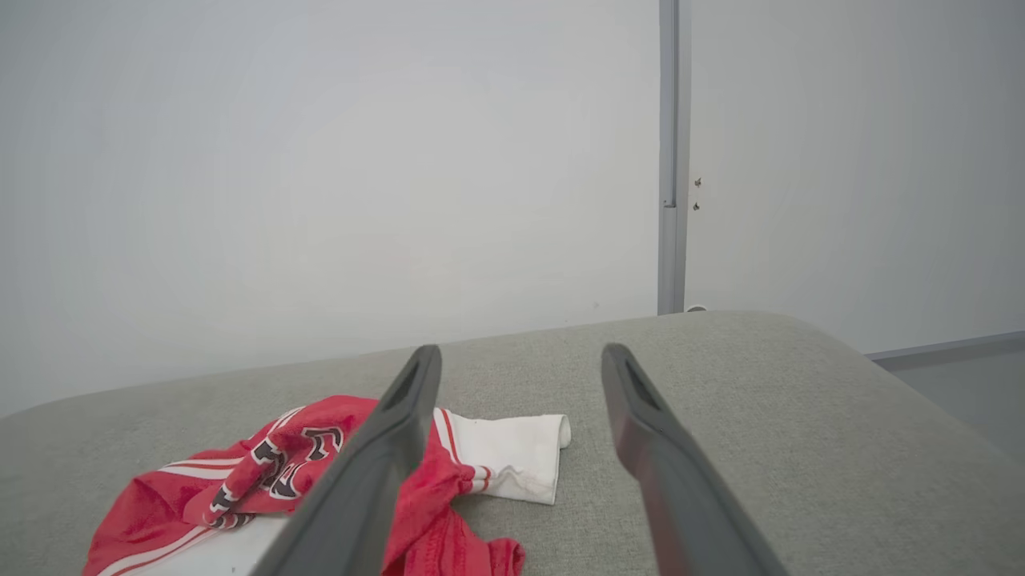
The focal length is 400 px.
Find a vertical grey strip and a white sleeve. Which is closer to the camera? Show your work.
Vertical grey strip: at (674, 150), depth ≈ 60.5 cm
White sleeve: at (510, 446), depth ≈ 28.0 cm
Compare the depths: 28.0 < 60.5
Closer: white sleeve
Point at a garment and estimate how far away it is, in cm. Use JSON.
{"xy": [222, 490], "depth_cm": 22.7}
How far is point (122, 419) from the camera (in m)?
0.417
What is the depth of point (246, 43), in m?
0.486
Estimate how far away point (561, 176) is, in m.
0.573
